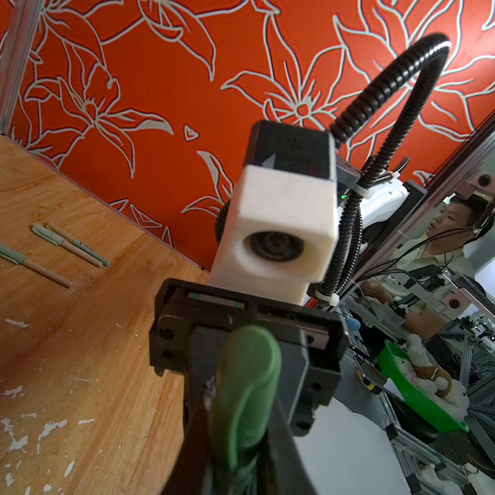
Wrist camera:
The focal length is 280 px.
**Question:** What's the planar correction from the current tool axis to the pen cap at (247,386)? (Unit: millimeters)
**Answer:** 4 to the right, 29 up

